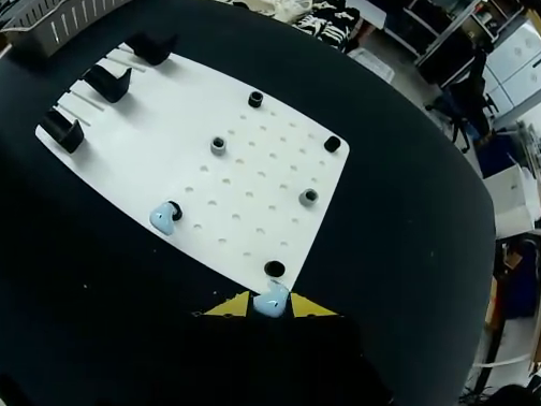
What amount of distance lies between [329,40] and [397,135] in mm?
580

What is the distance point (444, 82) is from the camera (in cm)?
194.1

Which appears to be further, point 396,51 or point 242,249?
point 396,51

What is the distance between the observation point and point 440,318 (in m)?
0.19

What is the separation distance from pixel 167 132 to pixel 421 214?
0.904 ft

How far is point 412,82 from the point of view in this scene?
5.932 ft

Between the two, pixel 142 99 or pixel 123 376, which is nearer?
pixel 123 376

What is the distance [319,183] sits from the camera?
0.19m

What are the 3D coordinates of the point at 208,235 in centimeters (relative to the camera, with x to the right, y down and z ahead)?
(-4.3, 2.3, 15.3)

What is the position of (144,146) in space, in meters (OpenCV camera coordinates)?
(-0.101, -0.046, 0.158)

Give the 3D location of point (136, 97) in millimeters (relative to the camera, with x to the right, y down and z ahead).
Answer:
(-125, -100, 169)

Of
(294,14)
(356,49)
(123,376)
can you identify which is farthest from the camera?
(356,49)

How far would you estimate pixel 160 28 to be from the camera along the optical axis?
0.703 feet

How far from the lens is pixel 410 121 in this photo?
0.895 ft

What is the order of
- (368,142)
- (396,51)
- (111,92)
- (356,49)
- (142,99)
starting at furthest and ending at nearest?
(396,51)
(356,49)
(368,142)
(142,99)
(111,92)

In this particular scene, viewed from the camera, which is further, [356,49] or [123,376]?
[356,49]

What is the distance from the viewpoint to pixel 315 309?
109 millimetres

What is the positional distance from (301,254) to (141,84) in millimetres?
215

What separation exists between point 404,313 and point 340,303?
83 mm

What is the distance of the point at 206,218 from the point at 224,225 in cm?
1.4

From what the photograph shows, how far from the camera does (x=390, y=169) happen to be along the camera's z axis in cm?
22.7

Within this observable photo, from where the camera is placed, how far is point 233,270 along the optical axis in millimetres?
151

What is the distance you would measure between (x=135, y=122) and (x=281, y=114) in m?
0.13
